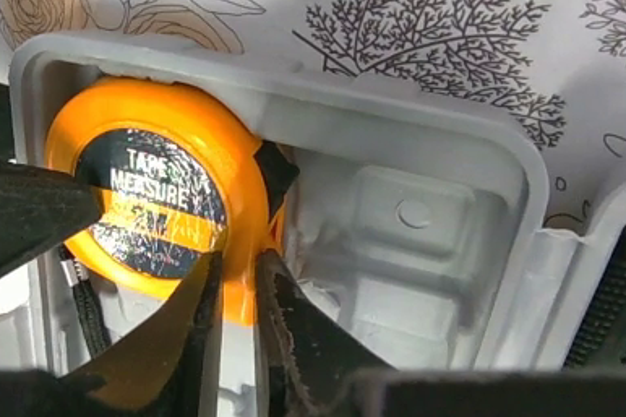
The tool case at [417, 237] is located 1.7 inches from the end effector's fingertips.
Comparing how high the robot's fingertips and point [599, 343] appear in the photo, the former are higher.
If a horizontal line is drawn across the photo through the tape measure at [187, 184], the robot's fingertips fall below it.
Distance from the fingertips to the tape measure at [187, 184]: 0.9 inches.
